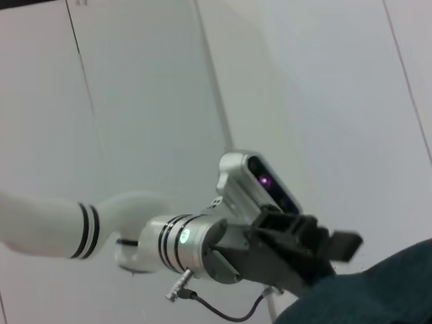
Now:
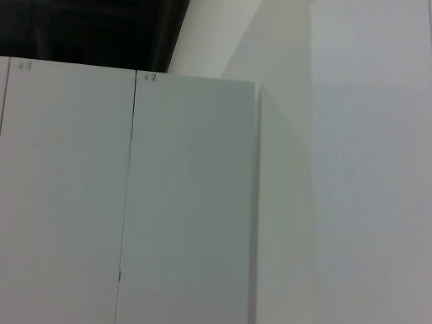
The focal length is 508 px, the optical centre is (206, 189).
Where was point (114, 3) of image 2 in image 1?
out of view
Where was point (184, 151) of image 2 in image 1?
[138, 65]
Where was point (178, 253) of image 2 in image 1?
[163, 160]
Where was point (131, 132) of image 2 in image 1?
[82, 61]
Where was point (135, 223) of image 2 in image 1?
[114, 145]
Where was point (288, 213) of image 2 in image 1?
[253, 88]
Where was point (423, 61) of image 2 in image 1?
out of view
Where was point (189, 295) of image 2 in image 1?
[185, 194]
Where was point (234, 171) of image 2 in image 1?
[190, 71]
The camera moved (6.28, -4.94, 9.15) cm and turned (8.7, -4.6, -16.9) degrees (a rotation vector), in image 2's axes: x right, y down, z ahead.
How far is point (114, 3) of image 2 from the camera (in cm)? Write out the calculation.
In image 1: out of view, so can't triangulate
Estimated depth ≈ 446.7 cm
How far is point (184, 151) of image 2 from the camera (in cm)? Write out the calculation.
In image 1: (138, 65)
Lens distortion: small
Without the rotation = (138, 65) rotated by (-8.7, 4.6, 16.9) degrees = (206, 136)
Shift in x = 206 - 184 = 22 px
Pixels from centre = 206 - 206 = 0 px
Depth = (focal length · move right - pixels from centre · move ahead) / shift = (508 · 6.28 - 0 · 9.15) / 22 = (3190.24 - 0) / 22 = 3190.24 / 22 = 145.0 cm
